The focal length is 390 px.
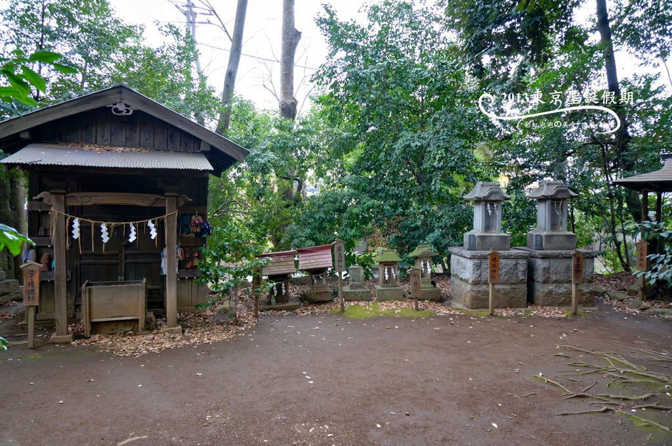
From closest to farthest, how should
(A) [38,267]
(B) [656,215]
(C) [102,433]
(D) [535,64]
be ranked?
(C) [102,433] < (A) [38,267] < (B) [656,215] < (D) [535,64]

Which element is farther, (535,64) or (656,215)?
(535,64)

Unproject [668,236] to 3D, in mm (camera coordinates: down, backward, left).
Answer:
(116, -3420, -2942)

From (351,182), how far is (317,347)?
6.45 m

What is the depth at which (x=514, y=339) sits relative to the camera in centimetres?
670

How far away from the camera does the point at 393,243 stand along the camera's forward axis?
12078 millimetres

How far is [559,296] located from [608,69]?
8015mm

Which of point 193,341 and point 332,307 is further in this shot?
point 332,307

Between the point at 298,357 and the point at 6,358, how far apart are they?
14.6 ft

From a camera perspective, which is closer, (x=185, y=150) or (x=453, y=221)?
(x=185, y=150)

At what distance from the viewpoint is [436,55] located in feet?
40.7

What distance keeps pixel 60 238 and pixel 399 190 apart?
8732 mm

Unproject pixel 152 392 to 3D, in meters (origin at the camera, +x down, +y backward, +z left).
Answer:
(2.09, -4.78, 2.27)

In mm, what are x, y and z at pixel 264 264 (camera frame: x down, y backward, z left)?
(851, -7953, 1479)

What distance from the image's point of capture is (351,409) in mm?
4348

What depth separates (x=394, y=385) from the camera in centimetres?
497

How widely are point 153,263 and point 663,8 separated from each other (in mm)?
15653

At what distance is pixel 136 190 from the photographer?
8.02 meters

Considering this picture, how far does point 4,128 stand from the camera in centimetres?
674

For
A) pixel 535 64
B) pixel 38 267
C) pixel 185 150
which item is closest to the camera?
pixel 38 267

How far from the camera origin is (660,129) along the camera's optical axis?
11.1 metres

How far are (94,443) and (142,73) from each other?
10.8m

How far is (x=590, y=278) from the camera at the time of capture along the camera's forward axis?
351 inches
